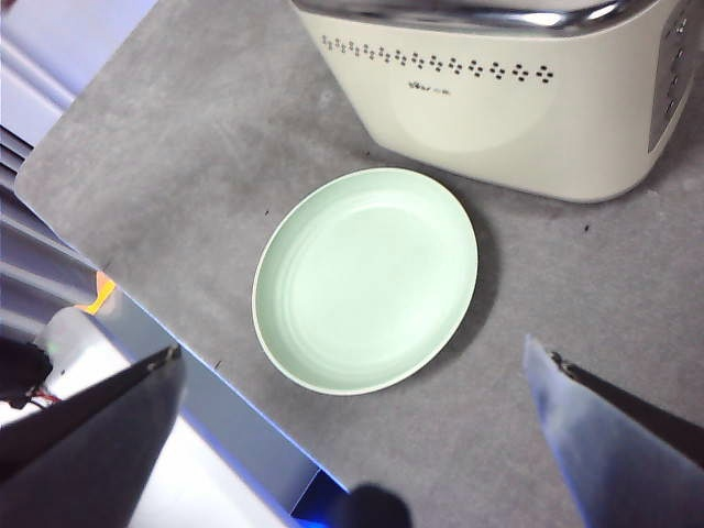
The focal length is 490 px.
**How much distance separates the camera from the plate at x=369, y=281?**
~0.420 m

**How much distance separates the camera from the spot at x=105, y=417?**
~0.093 m

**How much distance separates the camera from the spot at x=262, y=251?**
~0.492 m

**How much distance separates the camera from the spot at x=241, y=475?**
~0.399 m

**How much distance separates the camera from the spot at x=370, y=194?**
~0.452 m

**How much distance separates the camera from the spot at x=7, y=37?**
~1.245 m

